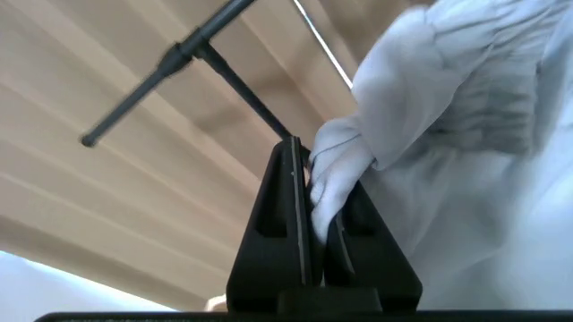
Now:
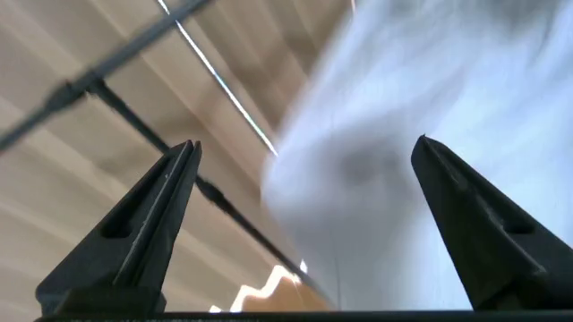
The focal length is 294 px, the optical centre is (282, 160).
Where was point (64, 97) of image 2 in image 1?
[174, 61]
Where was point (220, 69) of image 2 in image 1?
[319, 22]
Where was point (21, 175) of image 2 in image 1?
[134, 130]
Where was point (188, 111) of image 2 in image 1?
[281, 69]
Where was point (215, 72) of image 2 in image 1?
[313, 27]
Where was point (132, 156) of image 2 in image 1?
[225, 116]
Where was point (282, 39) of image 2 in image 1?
out of view
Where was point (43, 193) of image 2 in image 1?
[150, 147]
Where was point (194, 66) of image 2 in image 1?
[291, 19]
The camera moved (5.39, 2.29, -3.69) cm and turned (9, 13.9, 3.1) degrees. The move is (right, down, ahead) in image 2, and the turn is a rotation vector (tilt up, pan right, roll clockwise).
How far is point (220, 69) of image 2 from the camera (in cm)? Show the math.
Match in image 1: (319, 22)
Lens distortion: small
Corrected for the turn = (319, 22) rotated by (-9, -13.9, -3.1) degrees = (241, 75)
Parallax in x = 241 - 220 = 21 px
Pixels from centre = 241 - 282 = -41 px
Depth = (focal length * move right - pixels from centre * move ahead) / parallax = (294 * 5.39 - (-41) * (-3.69)) / 21 = (1584.66 - 151.29) / 21 = 1433.37 / 21 = 68.3 cm
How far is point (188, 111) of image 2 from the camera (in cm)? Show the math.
Match in image 1: (281, 69)
Lens distortion: small
Corrected for the turn = (281, 69) rotated by (-9, -13.9, -3.1) degrees = (206, 118)
Parallax in x = 206 - 188 = 18 px
Pixels from centre = 206 - 282 = -76 px
Depth = (focal length * move right - pixels from centre * move ahead) / parallax = (294 * 5.39 - (-76) * (-3.69)) / 18 = (1584.66 - 280.44) / 18 = 1304.22 / 18 = 72.5 cm
